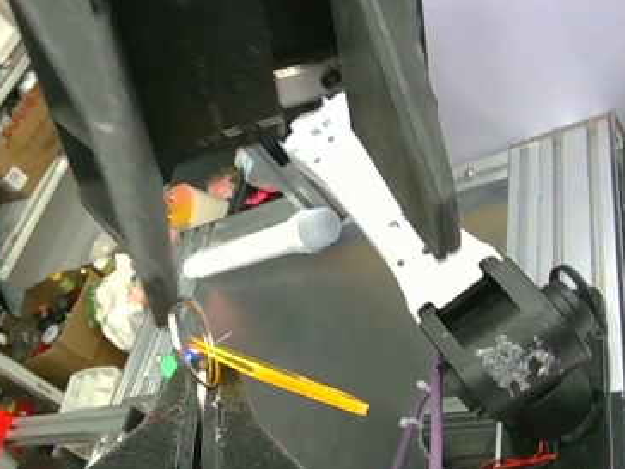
> Now determine: the point at (67, 237) or the point at (519, 71), which is farther from the camera?
point at (67, 237)
> What's the straight distance from the point at (502, 306) over to the point at (519, 71) in inches?
11.9
> closest to cam between the point at (400, 225) and the point at (529, 24)?
point at (400, 225)
